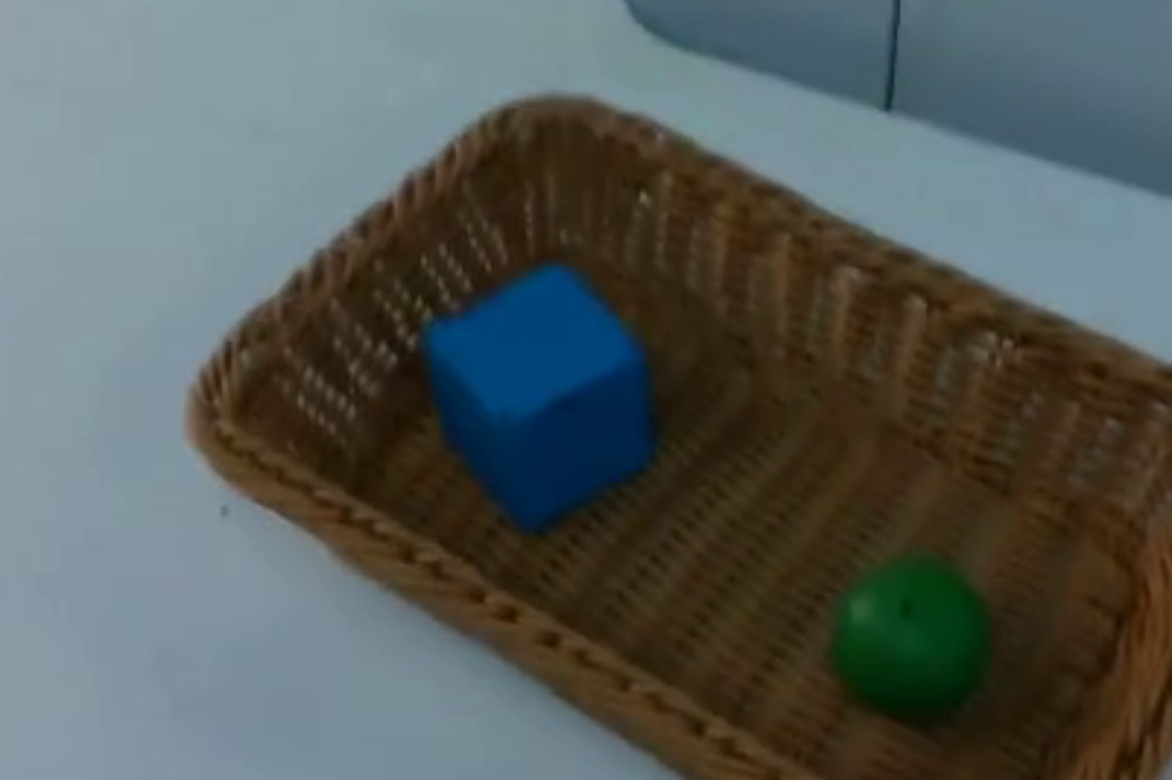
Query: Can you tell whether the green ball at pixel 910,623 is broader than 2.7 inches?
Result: Nope.
